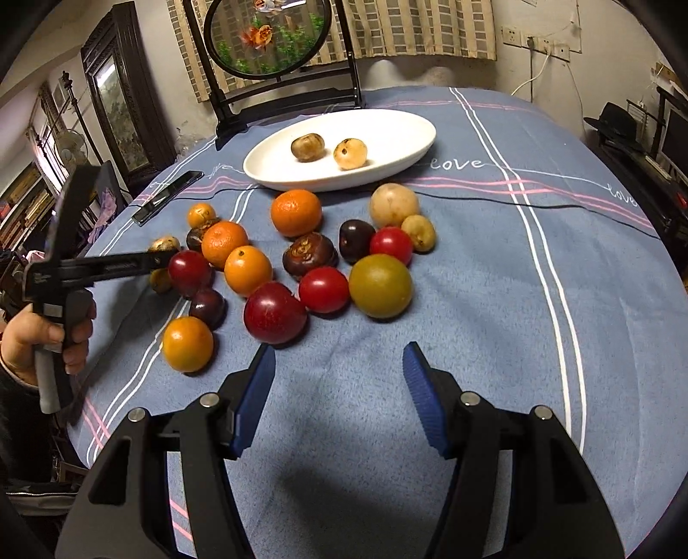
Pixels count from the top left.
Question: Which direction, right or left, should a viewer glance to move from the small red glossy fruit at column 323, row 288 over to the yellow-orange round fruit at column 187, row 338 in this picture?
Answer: left

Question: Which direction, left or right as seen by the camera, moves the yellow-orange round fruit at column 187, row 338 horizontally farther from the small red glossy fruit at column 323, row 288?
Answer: left

